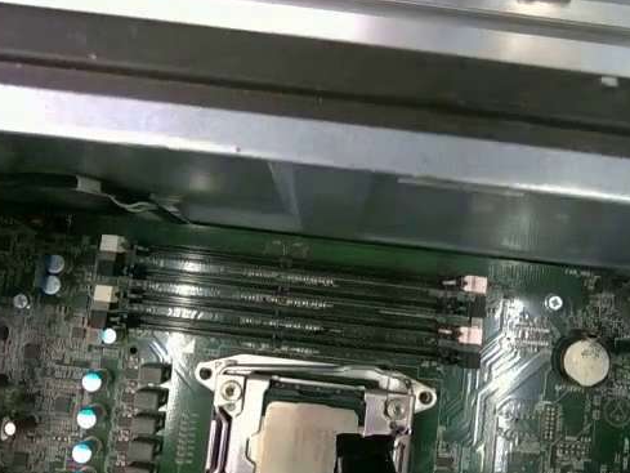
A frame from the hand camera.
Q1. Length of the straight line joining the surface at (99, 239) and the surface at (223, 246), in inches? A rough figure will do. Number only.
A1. 2

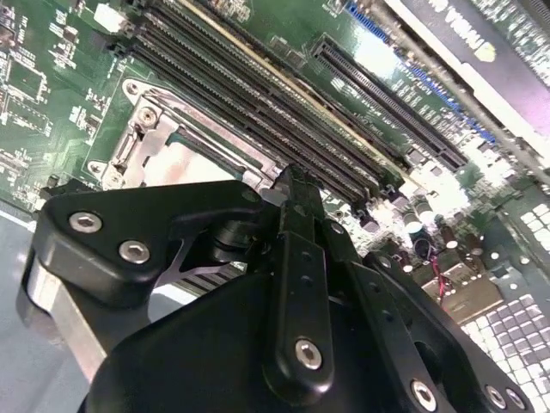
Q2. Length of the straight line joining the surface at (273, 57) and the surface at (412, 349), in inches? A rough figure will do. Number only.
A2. 5

